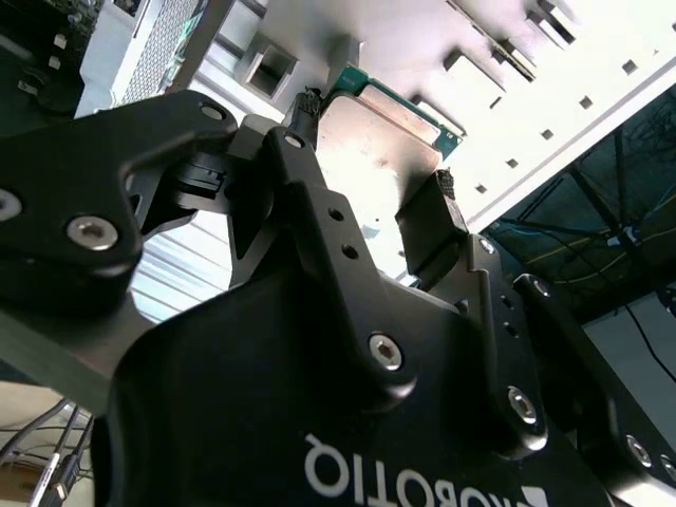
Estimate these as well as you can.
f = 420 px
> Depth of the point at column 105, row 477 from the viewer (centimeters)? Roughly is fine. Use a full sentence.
The depth of the point at column 105, row 477 is 5 cm.
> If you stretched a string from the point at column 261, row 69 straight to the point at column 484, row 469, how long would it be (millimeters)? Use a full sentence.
The point at column 261, row 69 and the point at column 484, row 469 sit about 349 mm from each other.
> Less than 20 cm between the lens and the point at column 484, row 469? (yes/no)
yes
